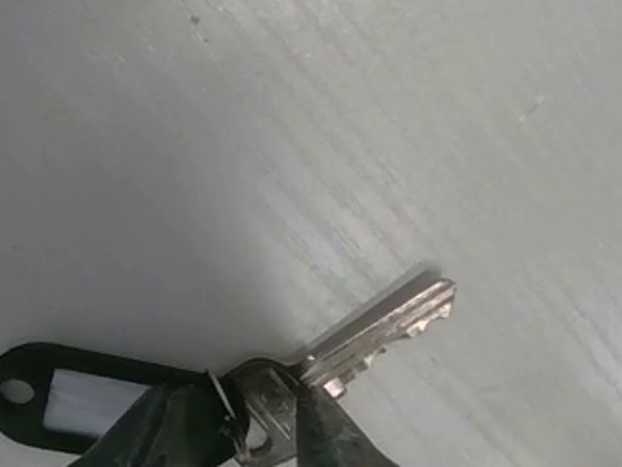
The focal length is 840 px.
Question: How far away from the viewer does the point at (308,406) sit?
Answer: 12.7 cm

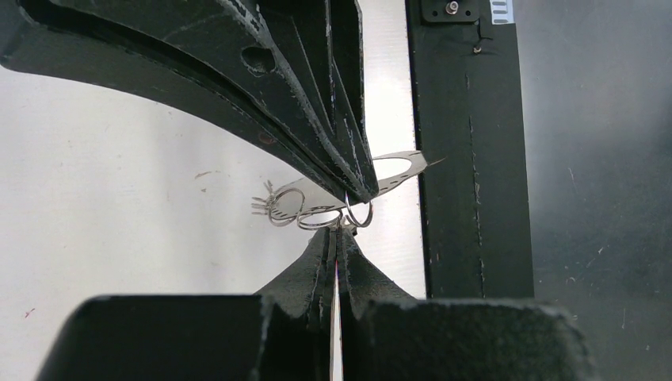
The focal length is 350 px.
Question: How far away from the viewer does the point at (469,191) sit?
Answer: 39.9 cm

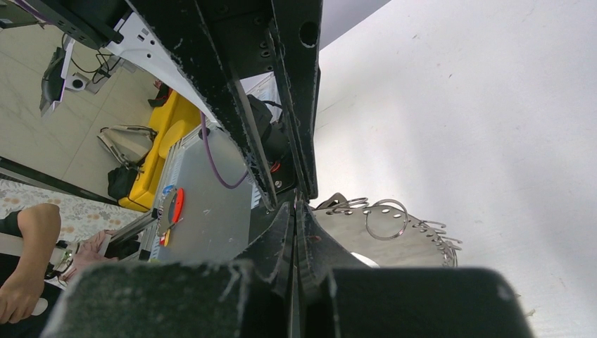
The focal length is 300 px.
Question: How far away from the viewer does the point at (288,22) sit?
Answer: 11.1 cm

